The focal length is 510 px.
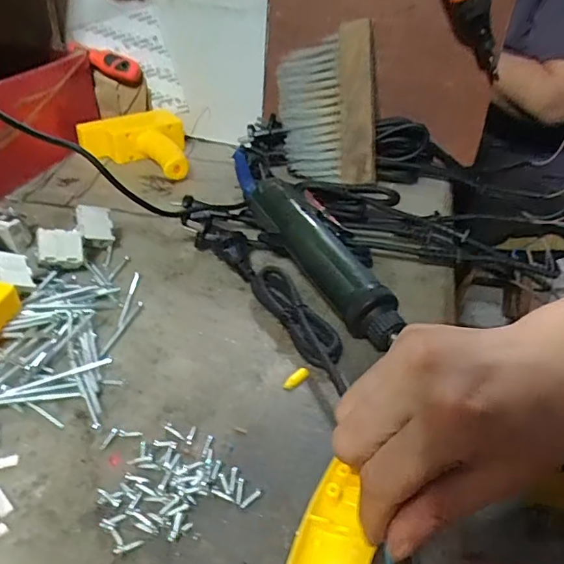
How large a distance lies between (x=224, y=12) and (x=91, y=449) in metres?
0.542

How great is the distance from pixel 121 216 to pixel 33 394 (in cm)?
25.6

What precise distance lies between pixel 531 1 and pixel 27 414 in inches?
41.11

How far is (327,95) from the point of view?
61.4 cm

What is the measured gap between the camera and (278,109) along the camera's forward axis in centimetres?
64.0

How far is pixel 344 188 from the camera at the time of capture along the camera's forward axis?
0.527m

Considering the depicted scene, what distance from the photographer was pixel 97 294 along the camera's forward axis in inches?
16.73

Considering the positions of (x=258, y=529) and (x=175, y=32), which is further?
(x=175, y=32)

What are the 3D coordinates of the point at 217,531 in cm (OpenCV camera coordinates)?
(-3.4, 13.3, 27.0)

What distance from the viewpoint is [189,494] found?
0.284 metres

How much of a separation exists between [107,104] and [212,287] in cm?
41.7

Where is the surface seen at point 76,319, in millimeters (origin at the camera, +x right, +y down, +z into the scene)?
(-161, 29, 399)

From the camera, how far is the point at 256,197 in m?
0.482

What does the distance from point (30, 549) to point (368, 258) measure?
0.346m

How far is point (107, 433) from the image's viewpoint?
323 millimetres

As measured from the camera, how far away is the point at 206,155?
2.252 feet

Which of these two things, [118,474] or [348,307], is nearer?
[118,474]

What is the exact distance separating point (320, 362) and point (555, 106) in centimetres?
82.5

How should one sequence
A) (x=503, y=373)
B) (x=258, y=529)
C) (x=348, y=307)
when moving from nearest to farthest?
(x=503, y=373), (x=258, y=529), (x=348, y=307)

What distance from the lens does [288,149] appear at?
63.7 cm

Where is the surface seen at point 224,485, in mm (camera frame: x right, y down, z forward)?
(-33, 116, 291)

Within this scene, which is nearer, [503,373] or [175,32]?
[503,373]

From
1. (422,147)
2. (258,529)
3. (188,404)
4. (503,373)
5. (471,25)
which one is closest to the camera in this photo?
(503,373)
